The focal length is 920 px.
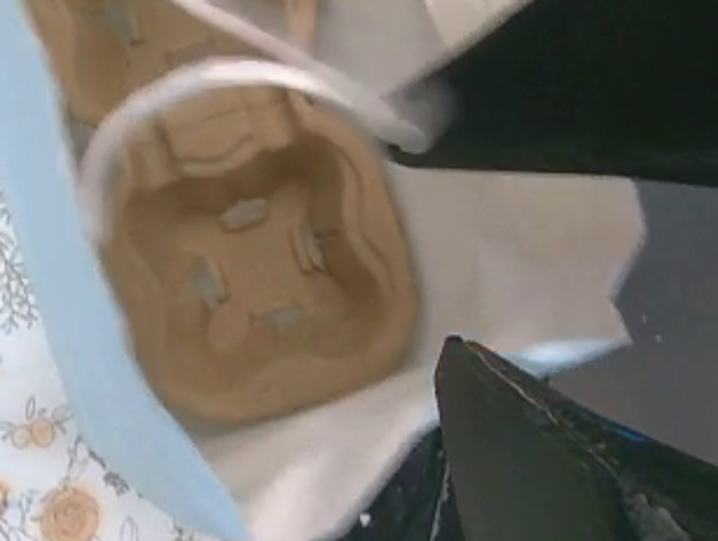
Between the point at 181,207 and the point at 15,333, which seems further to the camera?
the point at 15,333

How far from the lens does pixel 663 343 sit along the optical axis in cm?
60.2

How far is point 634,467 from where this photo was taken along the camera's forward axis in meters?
0.10

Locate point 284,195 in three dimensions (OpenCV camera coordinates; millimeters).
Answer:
(-30, -30, 363)

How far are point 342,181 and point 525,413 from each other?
225 millimetres

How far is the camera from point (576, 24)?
16.3 centimetres

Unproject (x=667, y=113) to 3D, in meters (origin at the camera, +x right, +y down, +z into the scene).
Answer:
(0.048, -0.025, 0.152)

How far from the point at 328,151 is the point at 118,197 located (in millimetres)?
78

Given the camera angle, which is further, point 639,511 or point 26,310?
point 26,310

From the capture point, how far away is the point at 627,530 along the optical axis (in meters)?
0.09

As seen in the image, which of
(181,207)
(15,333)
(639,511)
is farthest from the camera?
(15,333)

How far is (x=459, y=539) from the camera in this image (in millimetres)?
513

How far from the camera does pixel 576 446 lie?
0.10m

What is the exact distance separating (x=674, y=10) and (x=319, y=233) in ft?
0.70

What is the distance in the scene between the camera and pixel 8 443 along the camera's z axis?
0.41 meters

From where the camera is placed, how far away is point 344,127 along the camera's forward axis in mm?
328
